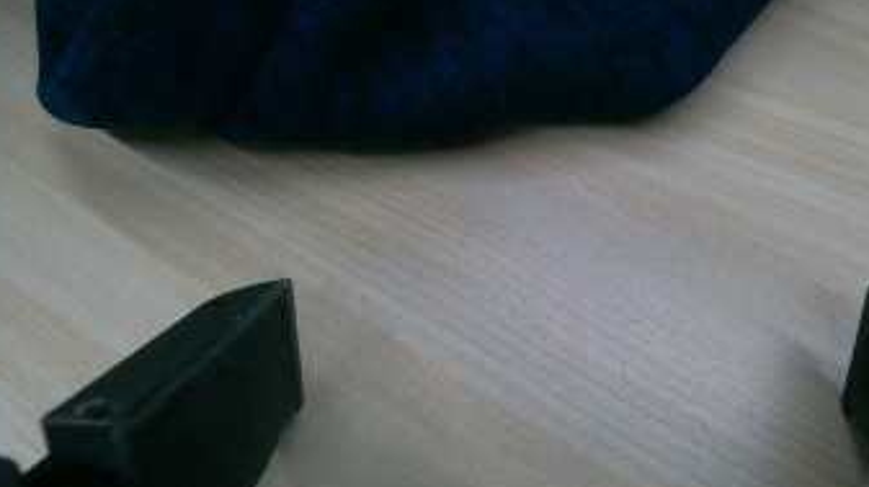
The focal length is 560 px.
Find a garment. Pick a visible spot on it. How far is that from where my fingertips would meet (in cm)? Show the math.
Where the fingertips would meet: at (559, 289), depth ≈ 11.2 cm
Garment: at (395, 37), depth ≈ 11.8 cm
Ahead = object depth − fingertip depth = 11.8 − 11.2 = 0.6 cm
Right of the fingertips ≈ -3.4 cm
Down from the fingertips ≈ -5.3 cm
Straight-line distance = √(ahead² + right² + down²) = √(0.6² + (-3.4)² + (-5.3)²) = 6.3 cm
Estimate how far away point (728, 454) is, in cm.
9.6
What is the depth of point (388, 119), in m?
0.118
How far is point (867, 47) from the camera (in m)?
0.136
